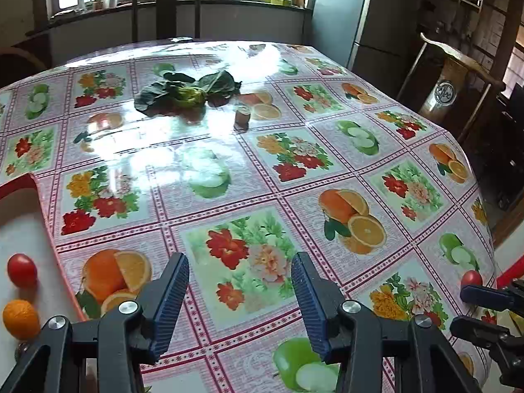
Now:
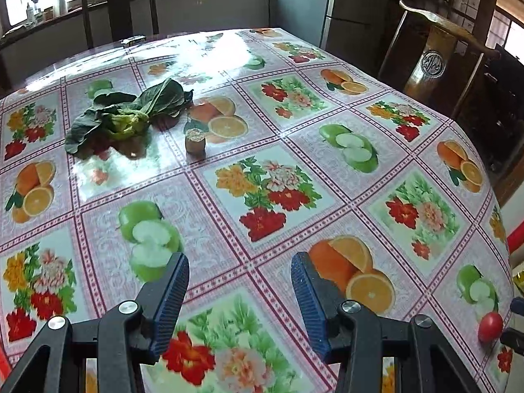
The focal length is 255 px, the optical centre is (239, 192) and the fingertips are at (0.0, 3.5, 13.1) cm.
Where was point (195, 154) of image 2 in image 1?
[241, 124]
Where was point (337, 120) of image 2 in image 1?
[350, 118]
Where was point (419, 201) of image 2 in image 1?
[409, 180]
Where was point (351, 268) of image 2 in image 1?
[352, 211]
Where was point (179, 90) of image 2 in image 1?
[231, 80]
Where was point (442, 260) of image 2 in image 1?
[427, 224]
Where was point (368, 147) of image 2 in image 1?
[372, 138]
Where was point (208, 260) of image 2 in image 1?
[249, 187]
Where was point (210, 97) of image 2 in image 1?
[254, 90]
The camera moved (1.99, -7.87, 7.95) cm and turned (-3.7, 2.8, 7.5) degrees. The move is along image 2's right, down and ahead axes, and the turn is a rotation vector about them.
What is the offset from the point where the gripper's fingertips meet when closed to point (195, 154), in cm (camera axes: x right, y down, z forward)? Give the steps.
Match in image 1: (241, 124)
Lens distortion: small
Corrected for the turn = (241, 124) rotated by (3.7, -2.8, -7.5) degrees = (218, 107)
Disparity in y = 107 - 154 = -47 px
Pixels from centre = 107 - 192 = -85 px
Depth = (focal length * move down - pixels from centre * move ahead) / disparity = (255 * (-7.87) - (-85) * 7.95) / (-47) = (-2006.85 - (-675.75)) / (-47) = -1331.1 / (-47) = 28.3 cm
Right of the camera = (x - centre x) * depth / focal length = (195 - 239) * 28.3 / 255 = -4.9 cm
Down from the camera = (y - centre y) * depth / focal length = (154 - 192) * 28.3 / 255 = -4.2 cm
From the fingertips = (right, down, depth) - fingertips = (-4.9, -4.2, 28.3) - (0.0, 3.5, 13.1) = (-4.9, -7.7, 15.2) cm
If I closed now, would that point be between the fingertips? no
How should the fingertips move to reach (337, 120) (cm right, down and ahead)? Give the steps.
Match in image 1: (350, 118)
Lens distortion: too large to triangulate
Depth ≈ 31.8 cm
Right of the camera ≈ 13.4 cm
Down from the camera ≈ -9.8 cm
From the fingertips = (right, down, depth) - fingertips = (13.4, -9.8, 31.8) - (0.0, 3.5, 13.1) = (13.4, -13.3, 18.7) cm
If I closed now, would that point be between the fingertips? no
